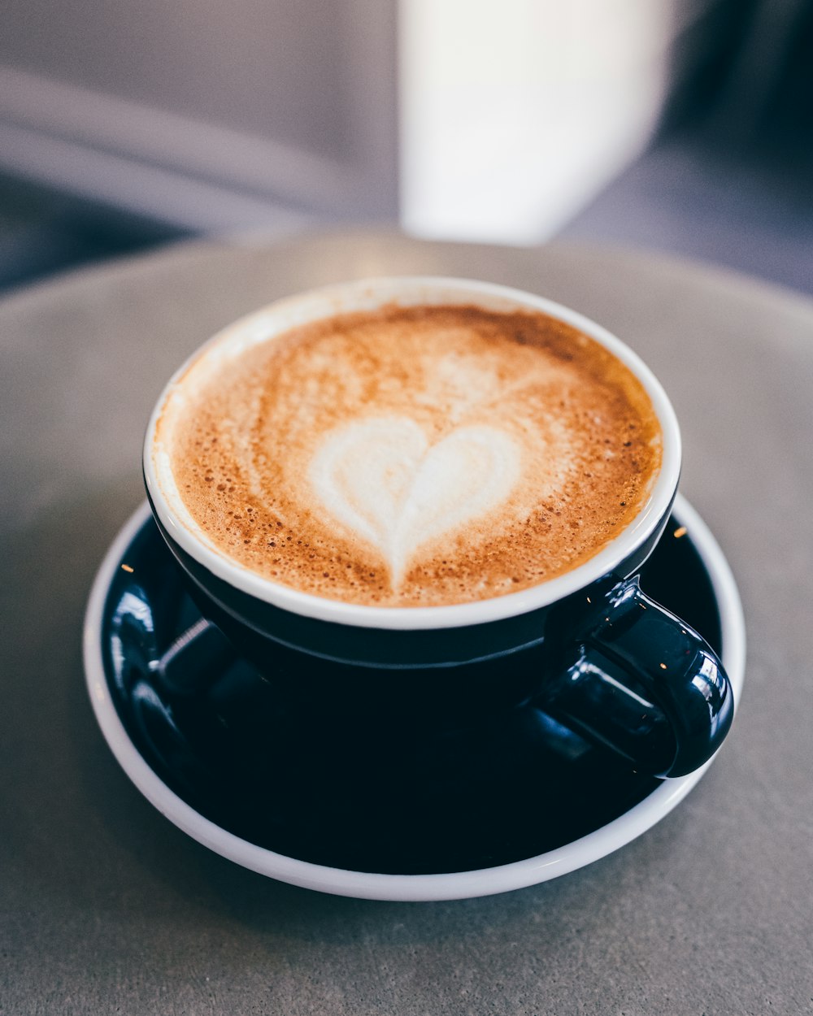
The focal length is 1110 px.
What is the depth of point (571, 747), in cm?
22.8
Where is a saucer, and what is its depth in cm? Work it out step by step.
Position in the image: (394, 836)
Edge pixels: (100, 724), (704, 770)
Size in pixels = sqrt((704 - 100)**2 + (770 - 724)**2) = 606 px
Real size ~ 11.9 cm
Distance = focal length * real size / size in pixels = 1110 * 11.9 / 606 = 21.8 cm
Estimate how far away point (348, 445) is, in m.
0.245
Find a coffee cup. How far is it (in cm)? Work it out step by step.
Position in the image: (423, 537)
Edge pixels: (159, 399), (732, 704)
Size in pixels = sqrt((732 - 159)**2 + (704 - 399)**2) = 649 px
Real size ~ 13.4 cm
Distance = focal length * real size / size in pixels = 1110 * 13.4 / 649 = 22.9 cm
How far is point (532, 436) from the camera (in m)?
0.247
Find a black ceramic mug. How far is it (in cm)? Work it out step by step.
Position in the image: (440, 653)
Edge pixels: (184, 571), (728, 685)
Size in pixels = sqrt((728 - 184)**2 + (685 - 571)**2) = 556 px
Real size ~ 10.8 cm
Distance = focal length * real size / size in pixels = 1110 * 10.8 / 556 = 21.6 cm
